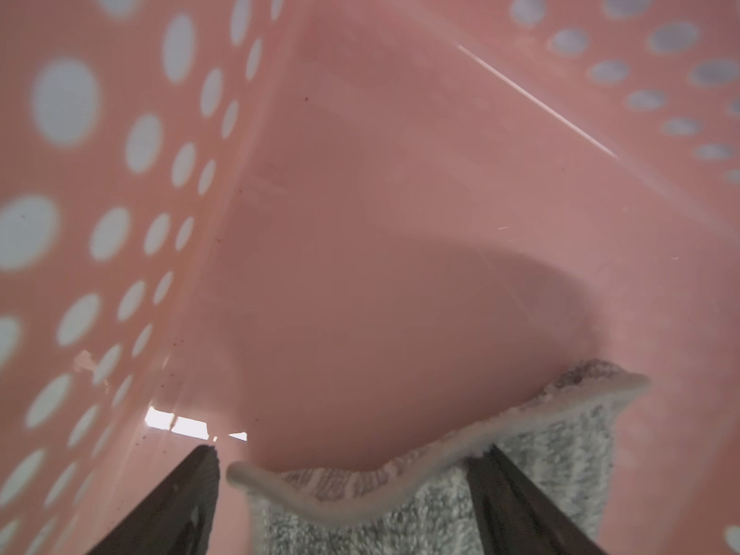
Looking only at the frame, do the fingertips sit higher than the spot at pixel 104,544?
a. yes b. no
a
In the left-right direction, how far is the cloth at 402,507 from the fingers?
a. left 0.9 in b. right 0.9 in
b
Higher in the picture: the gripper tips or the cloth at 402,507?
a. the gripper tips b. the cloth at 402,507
a
